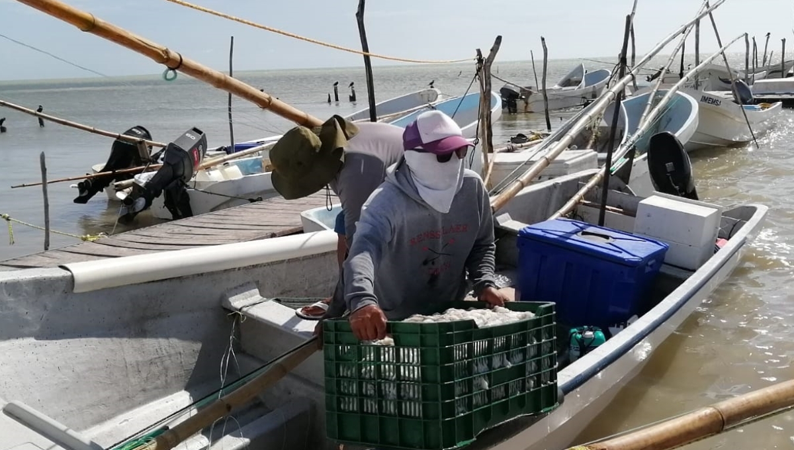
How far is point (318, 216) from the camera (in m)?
5.33
